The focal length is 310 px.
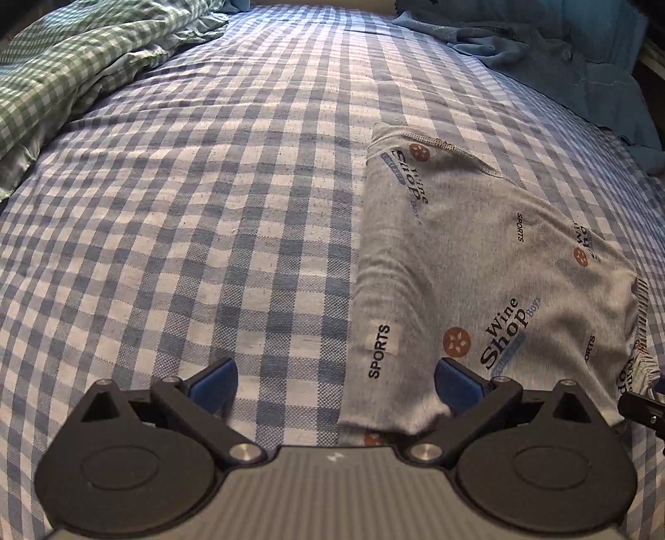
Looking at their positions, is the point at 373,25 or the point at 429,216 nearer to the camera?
the point at 429,216

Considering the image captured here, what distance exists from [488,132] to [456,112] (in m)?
0.049

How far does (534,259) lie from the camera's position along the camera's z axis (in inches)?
6.99

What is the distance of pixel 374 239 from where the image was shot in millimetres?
169

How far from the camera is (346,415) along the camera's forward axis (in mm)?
136

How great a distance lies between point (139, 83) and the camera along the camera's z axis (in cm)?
30.5

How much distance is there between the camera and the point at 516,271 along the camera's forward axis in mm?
173

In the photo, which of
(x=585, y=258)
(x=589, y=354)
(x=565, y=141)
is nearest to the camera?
(x=589, y=354)

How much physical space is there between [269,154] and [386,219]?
4.91 inches

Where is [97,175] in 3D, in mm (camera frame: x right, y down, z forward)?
(-223, -105, 208)

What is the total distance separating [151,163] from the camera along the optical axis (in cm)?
22.0

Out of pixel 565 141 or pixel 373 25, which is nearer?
pixel 565 141

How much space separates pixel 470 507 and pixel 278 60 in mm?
498

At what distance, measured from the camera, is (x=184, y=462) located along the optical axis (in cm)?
5.1

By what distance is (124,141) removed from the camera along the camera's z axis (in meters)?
0.236

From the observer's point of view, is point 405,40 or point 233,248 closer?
point 233,248

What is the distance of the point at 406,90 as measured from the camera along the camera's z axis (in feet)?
1.093

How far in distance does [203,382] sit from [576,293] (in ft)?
0.755

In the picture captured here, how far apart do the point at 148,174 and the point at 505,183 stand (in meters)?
0.294

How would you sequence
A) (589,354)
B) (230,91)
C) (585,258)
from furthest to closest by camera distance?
(230,91) → (585,258) → (589,354)

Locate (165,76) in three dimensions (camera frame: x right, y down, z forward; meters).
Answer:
(-0.247, -0.306, 0.314)

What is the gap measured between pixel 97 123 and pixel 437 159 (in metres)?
0.386

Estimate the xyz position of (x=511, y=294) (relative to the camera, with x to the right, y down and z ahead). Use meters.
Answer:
(0.106, 0.004, 0.166)
